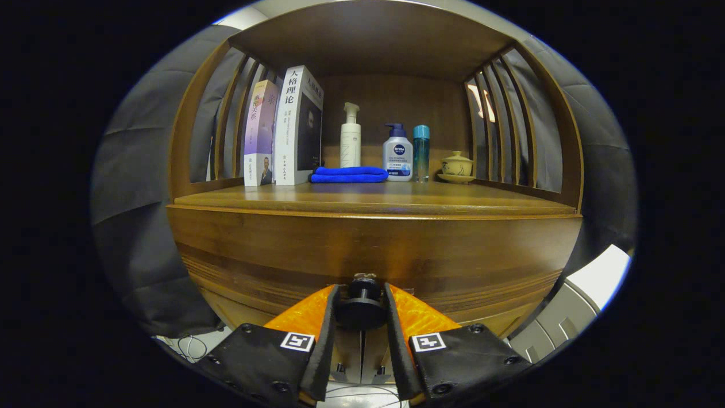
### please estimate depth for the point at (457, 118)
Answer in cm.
43.0

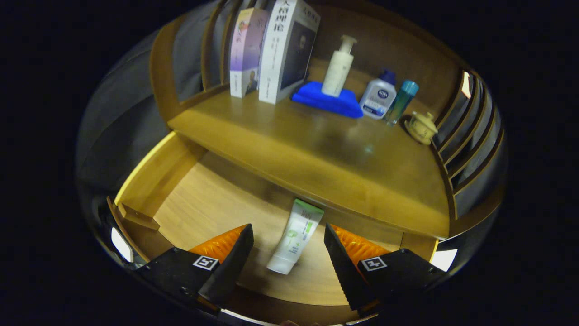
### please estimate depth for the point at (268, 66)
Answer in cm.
17.5

